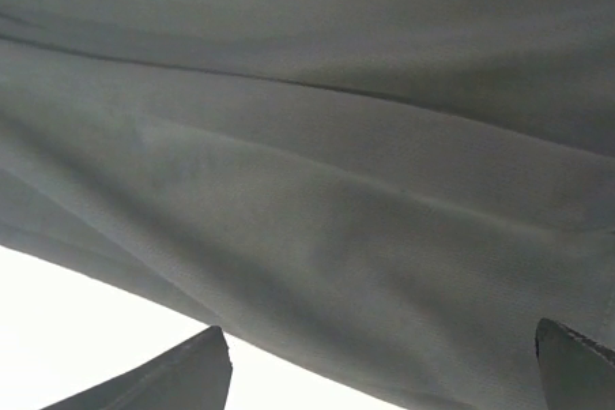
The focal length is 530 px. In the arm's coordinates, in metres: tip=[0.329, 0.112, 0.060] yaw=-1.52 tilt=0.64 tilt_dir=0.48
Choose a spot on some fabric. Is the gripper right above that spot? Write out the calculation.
Fabric: at (369, 155)
Going straight down, the gripper lands at: (425, 281)
Gap right in the picture ~ -0.021 m
Gap up in the picture ~ 0.045 m
Picture right, in the arm's axes = (cos(yaw), sin(yaw)) = (cos(-1.52), sin(-1.52)) = (0.051, -0.999)
Picture up, in the arm's axes = (-sin(yaw), cos(yaw)) = (0.999, 0.051)
Move = gap right * picture right + gap up * picture up = -0.021 * (0.051, -0.999) + 0.045 * (0.999, 0.051) = (0.044, 0.023) m
Goal = tip + move = (0.329, 0.112) + (0.044, 0.023) = (0.373, 0.135) m
Length of the move = sqrt(0.044**2 + 0.023**2) = 0.050 m
Lined up (within 0.02 m)? 0.050 >= 0.02, so no
